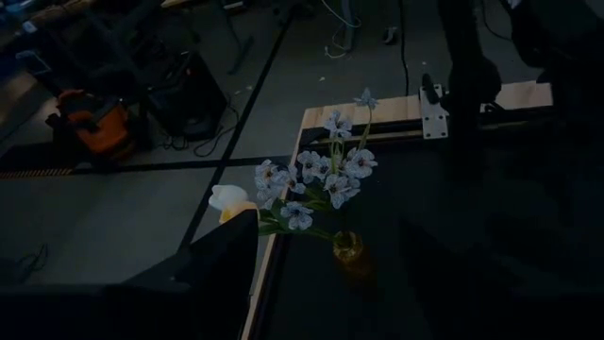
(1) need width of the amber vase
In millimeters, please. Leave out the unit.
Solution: 51
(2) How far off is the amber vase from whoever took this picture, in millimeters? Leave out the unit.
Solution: 488
